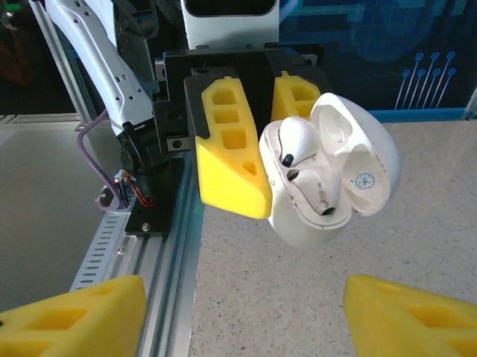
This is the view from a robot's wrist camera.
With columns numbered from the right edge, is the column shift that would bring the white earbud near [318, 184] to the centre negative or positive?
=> positive
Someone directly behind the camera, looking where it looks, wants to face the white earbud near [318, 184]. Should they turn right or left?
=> right
